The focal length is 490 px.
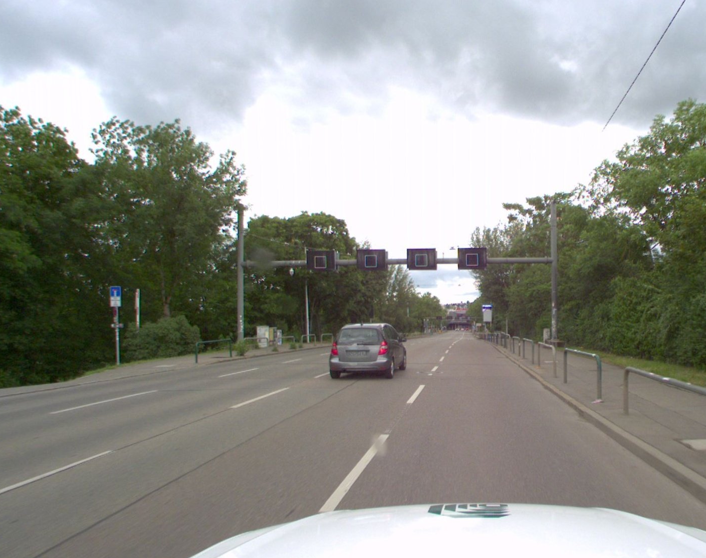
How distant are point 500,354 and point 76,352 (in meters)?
31.0

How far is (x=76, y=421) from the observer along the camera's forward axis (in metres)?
9.15

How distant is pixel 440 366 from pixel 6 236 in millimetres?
22006

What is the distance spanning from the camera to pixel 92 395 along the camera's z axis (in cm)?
1283

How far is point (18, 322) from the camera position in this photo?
32470mm

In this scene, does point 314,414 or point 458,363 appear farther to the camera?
point 458,363

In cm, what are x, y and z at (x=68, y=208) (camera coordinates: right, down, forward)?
(-1446, -349, 3045)

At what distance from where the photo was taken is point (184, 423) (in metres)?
8.27

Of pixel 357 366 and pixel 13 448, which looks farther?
pixel 357 366

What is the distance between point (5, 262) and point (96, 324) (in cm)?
1144

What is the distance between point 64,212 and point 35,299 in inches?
255

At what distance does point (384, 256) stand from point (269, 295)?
17506 mm

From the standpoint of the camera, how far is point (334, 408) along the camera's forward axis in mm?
9110

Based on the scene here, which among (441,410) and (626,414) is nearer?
(626,414)

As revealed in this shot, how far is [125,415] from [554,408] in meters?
7.64

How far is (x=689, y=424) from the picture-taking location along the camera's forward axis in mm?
5681

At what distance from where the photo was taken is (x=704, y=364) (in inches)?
450

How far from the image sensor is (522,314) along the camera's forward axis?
53.1m

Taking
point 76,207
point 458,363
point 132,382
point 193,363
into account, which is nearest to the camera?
point 132,382

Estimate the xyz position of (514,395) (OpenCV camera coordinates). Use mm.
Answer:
(3552, 2501, 9967)

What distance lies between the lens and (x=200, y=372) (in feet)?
59.6

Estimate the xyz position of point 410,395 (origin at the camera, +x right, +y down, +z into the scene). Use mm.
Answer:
(1337, 2525, 10552)

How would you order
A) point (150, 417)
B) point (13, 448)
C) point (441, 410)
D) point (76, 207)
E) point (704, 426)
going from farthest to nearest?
point (76, 207), point (150, 417), point (441, 410), point (13, 448), point (704, 426)
